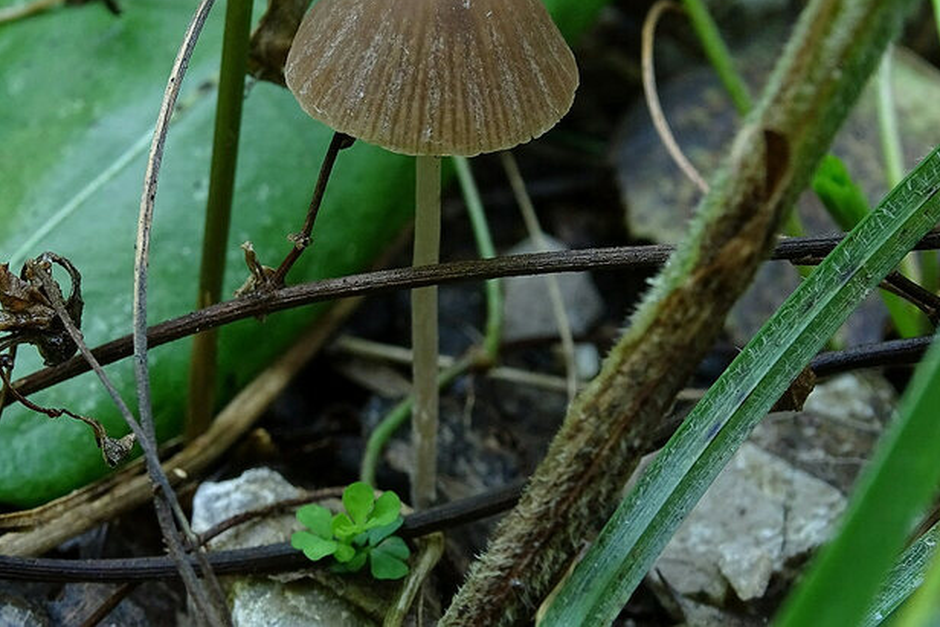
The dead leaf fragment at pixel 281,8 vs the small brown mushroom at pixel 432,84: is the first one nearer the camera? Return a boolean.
false
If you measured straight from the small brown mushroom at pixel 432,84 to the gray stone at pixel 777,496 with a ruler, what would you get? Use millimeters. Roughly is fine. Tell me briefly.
Somewhere around 61 mm.
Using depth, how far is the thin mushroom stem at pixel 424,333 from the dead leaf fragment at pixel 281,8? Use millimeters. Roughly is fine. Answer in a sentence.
The distance is about 33 mm.
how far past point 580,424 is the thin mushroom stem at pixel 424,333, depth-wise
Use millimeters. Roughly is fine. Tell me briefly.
About 30 mm further away.
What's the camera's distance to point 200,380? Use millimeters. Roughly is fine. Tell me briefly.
Estimated at 157 mm.
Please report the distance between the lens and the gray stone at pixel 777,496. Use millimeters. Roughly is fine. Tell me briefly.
Approximately 160 mm.
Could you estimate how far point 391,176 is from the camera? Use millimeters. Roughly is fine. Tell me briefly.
175 mm from the camera.
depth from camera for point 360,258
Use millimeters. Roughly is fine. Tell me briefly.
Estimated at 175 mm.
